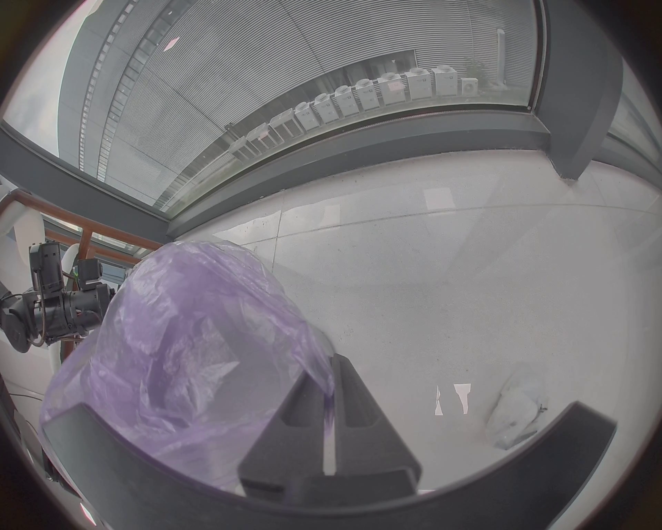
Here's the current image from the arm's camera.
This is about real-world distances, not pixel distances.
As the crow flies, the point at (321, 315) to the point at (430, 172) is 340 mm.
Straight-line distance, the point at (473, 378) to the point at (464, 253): 187 mm.
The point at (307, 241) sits 369 mm from the camera.
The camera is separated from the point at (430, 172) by 294 mm.
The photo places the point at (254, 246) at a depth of 438 mm.
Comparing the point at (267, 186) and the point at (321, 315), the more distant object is the point at (267, 186).
